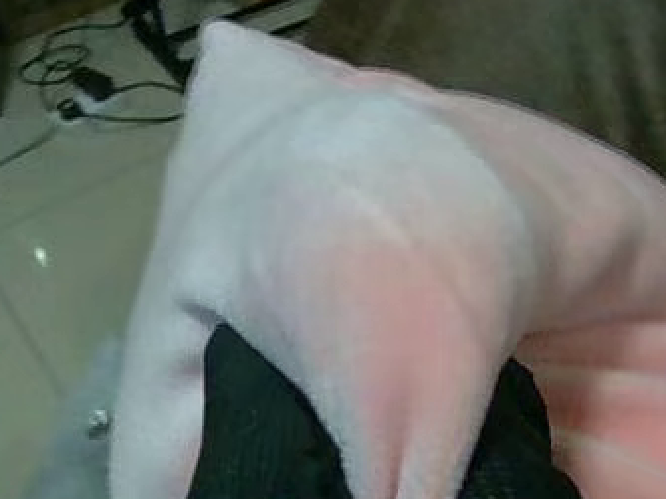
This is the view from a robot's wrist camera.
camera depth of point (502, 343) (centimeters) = 6.7
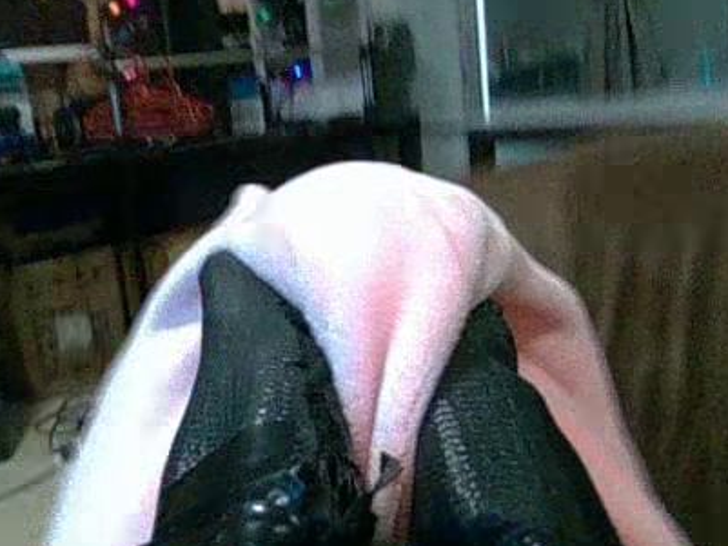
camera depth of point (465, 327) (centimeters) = 7.3
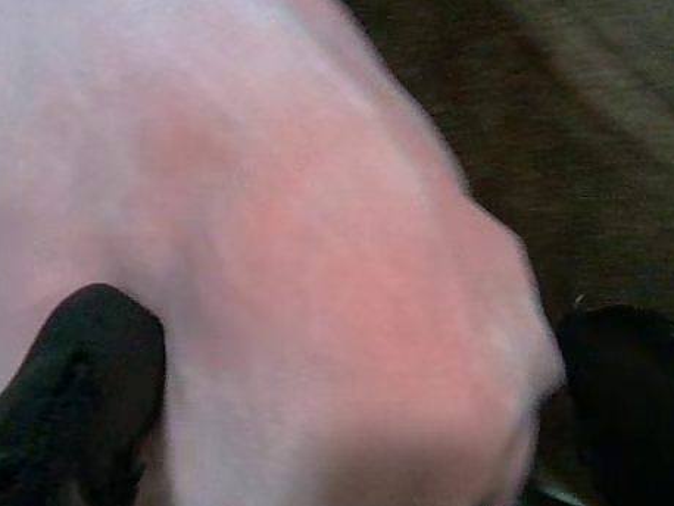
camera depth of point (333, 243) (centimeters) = 7.1
